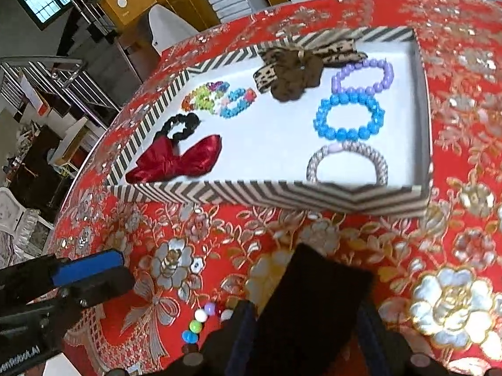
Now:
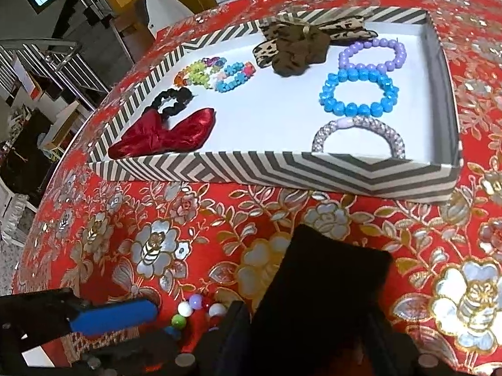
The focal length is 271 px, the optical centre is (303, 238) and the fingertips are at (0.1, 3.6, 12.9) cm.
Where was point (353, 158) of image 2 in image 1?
[337, 185]
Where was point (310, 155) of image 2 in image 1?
[301, 183]
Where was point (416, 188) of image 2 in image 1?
[395, 206]
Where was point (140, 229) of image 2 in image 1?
[158, 247]
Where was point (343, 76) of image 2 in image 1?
[335, 101]
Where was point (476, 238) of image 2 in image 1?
[451, 247]
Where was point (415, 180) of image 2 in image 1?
[393, 200]
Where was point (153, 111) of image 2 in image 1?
[164, 137]
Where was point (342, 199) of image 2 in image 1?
[333, 217]
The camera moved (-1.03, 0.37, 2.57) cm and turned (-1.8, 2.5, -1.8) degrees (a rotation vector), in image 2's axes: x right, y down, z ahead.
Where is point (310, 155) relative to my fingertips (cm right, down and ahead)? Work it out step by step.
In image 1: (301, 183)
Lens distortion: small
With the camera's turn undone = (301, 183) rotated by (1.8, -2.5, 1.8) degrees = (291, 174)
Shift in x = 291 - 310 = -19 px
Pixels from centre = 291 - 303 = -12 px
Depth = (focal length * move right - pixels from centre * move ahead) / shift = (271 * (-1.03) - (-12) * 2.57) / (-19) = (-279.13 - (-30.84)) / (-19) = -248.29 / (-19) = 13.1 cm
Right of the camera ≈ 0.4 cm
Down from the camera ≈ -4.2 cm
From the fingertips = (right, down, depth) - fingertips = (0.4, -4.2, 13.1) - (0.1, 3.6, 12.9) = (0.3, -7.8, 0.2) cm
Is that point where the fingertips would close? no
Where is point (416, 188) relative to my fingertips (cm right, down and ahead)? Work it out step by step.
In image 1: (395, 206)
Lens distortion: too large to triangulate
Estimated depth ≈ 12.9 cm
Right of the camera ≈ 5.8 cm
Down from the camera ≈ -2.6 cm
From the fingertips = (right, down, depth) - fingertips = (5.8, -2.6, 12.9) - (0.1, 3.6, 12.9) = (5.7, -6.2, 0.0) cm
Is that point where the fingertips would close? no
